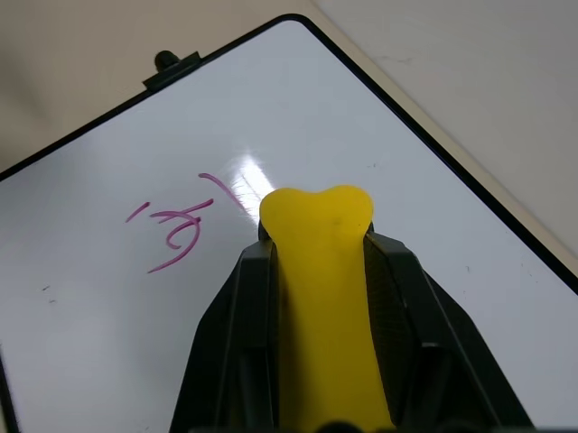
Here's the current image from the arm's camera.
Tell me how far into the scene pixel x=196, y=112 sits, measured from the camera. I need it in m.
It's 0.172 metres away.

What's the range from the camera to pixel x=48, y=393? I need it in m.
Looks like 0.132 metres.

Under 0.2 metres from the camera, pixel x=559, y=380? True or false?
True.

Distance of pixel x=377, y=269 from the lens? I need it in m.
Pixel x=377, y=269 sits about 0.085 metres away.

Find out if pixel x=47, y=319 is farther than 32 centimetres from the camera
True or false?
False.

